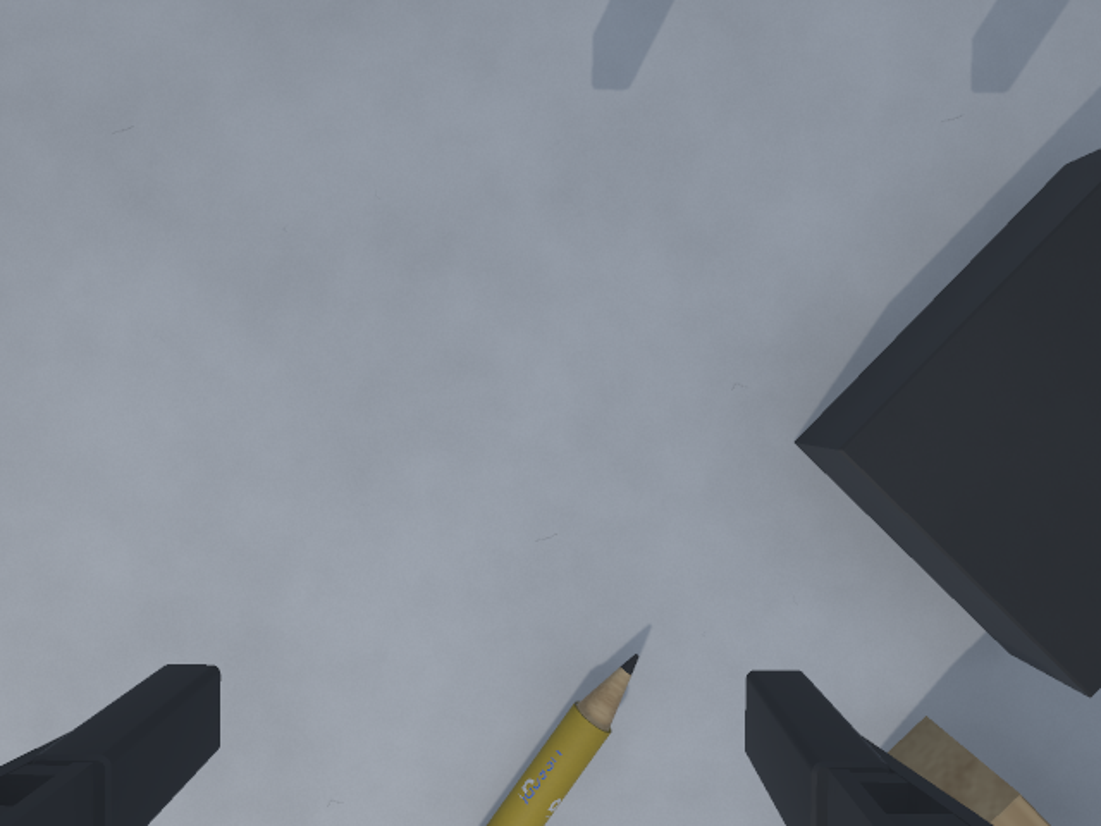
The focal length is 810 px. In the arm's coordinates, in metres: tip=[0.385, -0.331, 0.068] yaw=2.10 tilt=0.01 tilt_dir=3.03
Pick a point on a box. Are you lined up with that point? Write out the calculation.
Box: pixel (996, 434)
Going straight down, the gripper lands at: (513, 558)
Offset right in the picture ≈ 0.130 m
Offset up in the picture ≈ 0.042 m
Picture right, in the arm's axes = (cos(yaw), sin(yaw)) = (cos(2.10), sin(2.10)) = (-0.505, 0.863)
Picture up, in the arm's axes = (-sin(yaw), cos(yaw)) = (-0.863, -0.505)
Move = offset right × picture right + offset up × picture up = 0.130 × (-0.505, 0.863) + 0.042 × (-0.863, -0.505) = (-0.102, 0.091) m
New position = tip + move = (0.385, -0.331) + (-0.102, 0.091) = (0.283, -0.240) m
Distance to move = √((-0.102)² + 0.091²) = 0.137 m
Lined up (within 0.02 m)? 0.137 ≥ 0.02, so no
